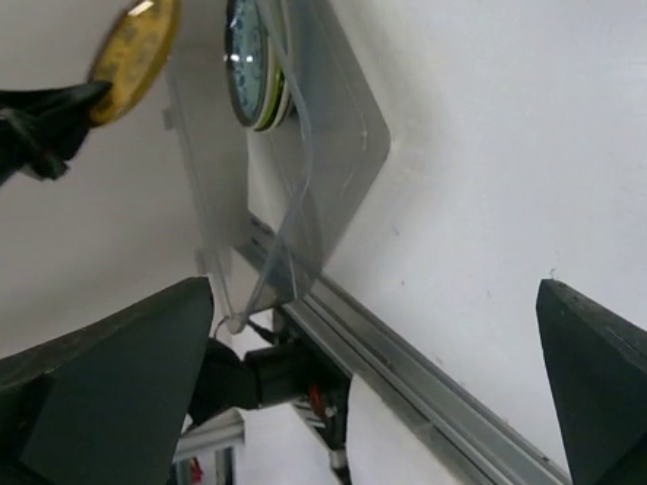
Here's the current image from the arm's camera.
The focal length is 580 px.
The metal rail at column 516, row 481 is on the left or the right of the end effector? The answer is right.
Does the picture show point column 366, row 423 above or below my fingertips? In the picture, point column 366, row 423 is below the fingertips.
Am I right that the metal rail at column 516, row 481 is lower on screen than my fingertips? Yes.
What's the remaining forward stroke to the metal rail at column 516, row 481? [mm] Roughly 24 mm.
